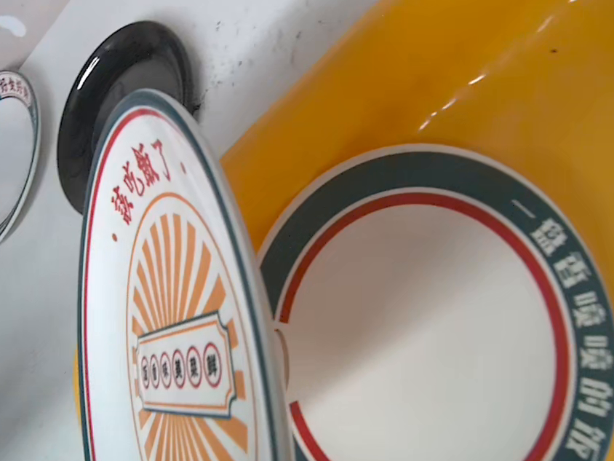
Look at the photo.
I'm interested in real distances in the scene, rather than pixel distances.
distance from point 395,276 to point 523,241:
6cm
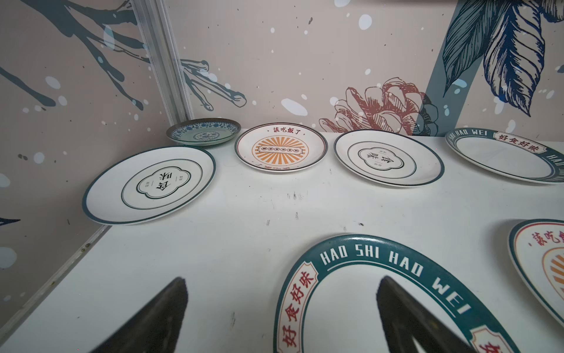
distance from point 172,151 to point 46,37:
19cm
